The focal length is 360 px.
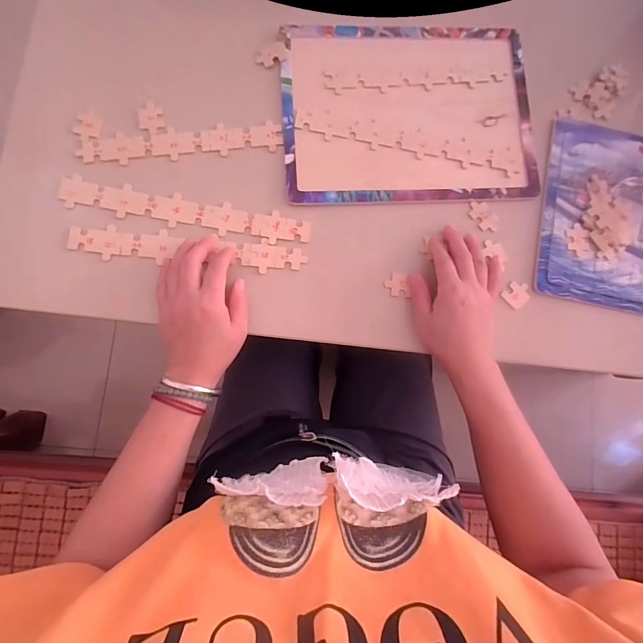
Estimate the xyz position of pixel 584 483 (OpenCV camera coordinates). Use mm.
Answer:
(697, 428, 956)

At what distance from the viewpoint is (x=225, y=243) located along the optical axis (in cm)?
39.6

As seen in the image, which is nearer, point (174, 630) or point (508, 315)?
point (174, 630)

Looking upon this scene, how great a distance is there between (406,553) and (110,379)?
852 mm

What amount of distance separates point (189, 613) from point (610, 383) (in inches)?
38.07

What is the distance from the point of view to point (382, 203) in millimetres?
408

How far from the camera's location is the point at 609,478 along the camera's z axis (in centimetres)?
92.4

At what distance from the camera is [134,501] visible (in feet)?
0.978

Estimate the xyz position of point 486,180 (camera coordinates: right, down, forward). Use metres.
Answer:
(0.193, -0.165, 0.423)

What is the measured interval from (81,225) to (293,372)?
0.292 meters

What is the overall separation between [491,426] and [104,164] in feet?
1.602

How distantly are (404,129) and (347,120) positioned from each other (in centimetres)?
6.8

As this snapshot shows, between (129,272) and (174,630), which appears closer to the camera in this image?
(174,630)

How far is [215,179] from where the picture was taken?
1.325ft

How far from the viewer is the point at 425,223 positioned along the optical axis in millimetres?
415

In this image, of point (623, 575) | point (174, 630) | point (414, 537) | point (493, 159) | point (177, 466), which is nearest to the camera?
point (174, 630)

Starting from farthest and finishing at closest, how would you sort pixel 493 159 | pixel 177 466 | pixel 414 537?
1. pixel 493 159
2. pixel 177 466
3. pixel 414 537

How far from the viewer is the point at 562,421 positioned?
3.142ft

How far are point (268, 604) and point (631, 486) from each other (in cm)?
111.7

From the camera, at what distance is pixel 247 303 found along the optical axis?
384 mm

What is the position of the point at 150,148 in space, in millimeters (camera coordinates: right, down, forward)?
(-191, -193, 404)

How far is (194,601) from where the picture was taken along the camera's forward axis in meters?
0.197

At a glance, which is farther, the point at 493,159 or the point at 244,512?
the point at 493,159
